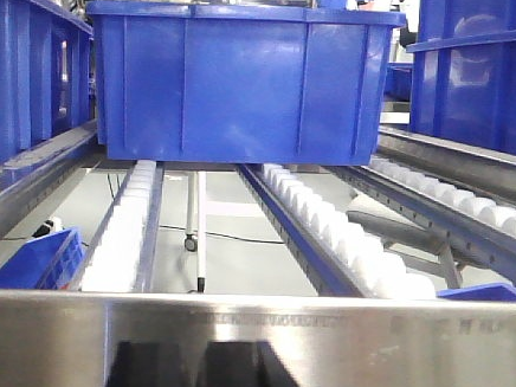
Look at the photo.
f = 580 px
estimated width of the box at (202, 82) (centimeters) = 17.8
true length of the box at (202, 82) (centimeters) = 33.6
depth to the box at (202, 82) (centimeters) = 68.5
